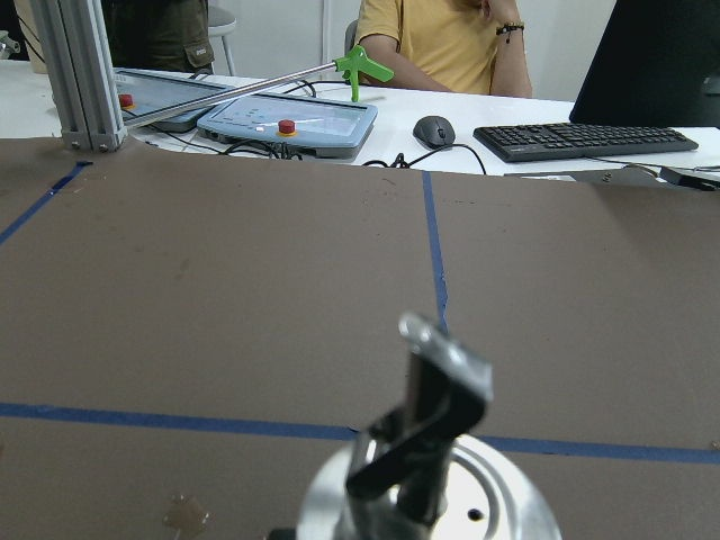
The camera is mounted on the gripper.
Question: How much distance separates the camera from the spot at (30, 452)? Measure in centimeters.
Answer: 29.8 cm or so.

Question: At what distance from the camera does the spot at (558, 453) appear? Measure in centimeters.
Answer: The spot at (558, 453) sits about 32.3 cm away.

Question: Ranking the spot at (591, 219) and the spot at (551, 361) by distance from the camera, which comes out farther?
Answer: The spot at (591, 219) is the farther one.

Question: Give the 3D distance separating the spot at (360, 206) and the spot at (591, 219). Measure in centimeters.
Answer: Straight line: 25.6 cm.

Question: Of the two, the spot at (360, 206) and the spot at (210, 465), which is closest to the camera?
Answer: The spot at (210, 465) is nearer the lens.

